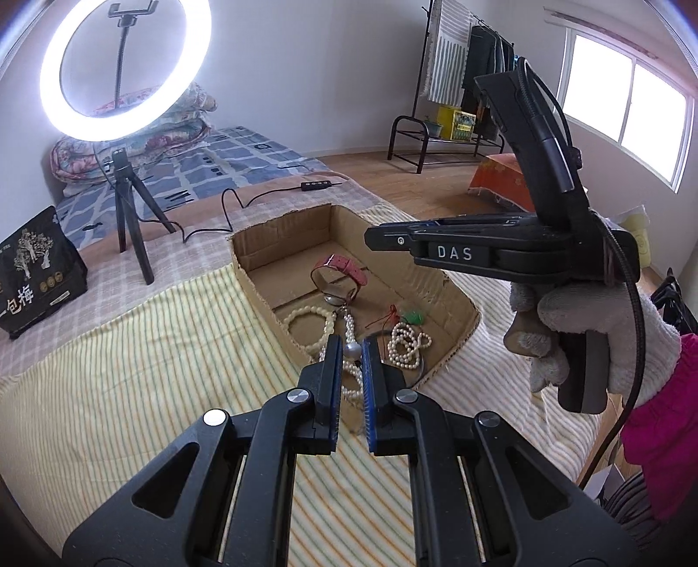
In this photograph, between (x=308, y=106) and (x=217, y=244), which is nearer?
(x=217, y=244)

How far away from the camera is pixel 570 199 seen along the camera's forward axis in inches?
3.19

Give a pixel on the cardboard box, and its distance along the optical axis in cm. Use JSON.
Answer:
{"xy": [453, 300], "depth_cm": 27.8}

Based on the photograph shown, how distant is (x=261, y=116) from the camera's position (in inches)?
54.62

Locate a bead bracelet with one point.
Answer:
[307, 320]

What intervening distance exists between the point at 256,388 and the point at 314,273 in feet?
0.472

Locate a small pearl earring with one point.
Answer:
(352,349)

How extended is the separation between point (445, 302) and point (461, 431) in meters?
0.238

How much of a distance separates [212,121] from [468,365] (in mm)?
1644

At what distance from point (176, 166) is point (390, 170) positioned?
135.8 cm

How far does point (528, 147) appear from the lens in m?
0.087

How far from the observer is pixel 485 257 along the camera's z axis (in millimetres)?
106

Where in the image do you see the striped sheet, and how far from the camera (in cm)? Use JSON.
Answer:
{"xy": [152, 374], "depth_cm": 21.0}

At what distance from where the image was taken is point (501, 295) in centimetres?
36.0

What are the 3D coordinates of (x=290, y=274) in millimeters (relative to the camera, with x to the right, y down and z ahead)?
(-76, -1, 340)

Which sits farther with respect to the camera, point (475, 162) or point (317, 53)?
point (475, 162)

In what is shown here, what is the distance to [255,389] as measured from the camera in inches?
8.82

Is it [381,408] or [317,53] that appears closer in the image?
[381,408]

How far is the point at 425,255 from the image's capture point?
139 mm

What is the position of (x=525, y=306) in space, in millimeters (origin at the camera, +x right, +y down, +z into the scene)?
(102, 18, 132)

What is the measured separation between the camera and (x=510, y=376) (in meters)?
0.253

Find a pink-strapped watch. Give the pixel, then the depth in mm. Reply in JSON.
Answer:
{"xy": [344, 272], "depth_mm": 281}
